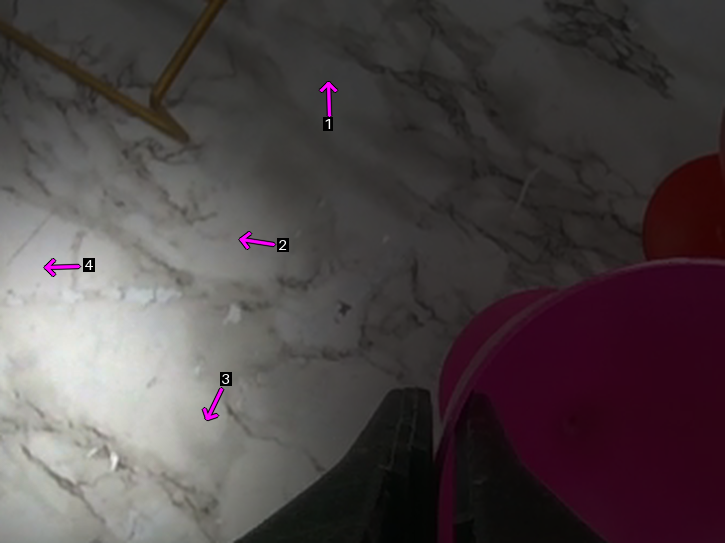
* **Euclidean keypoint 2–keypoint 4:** 8.5 centimetres.
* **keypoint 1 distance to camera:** 38.7 centimetres.
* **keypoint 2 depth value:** 37.7 centimetres.
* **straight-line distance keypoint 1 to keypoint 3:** 15.5 centimetres.
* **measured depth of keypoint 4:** 38.6 centimetres.
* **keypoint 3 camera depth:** 36.2 centimetres.
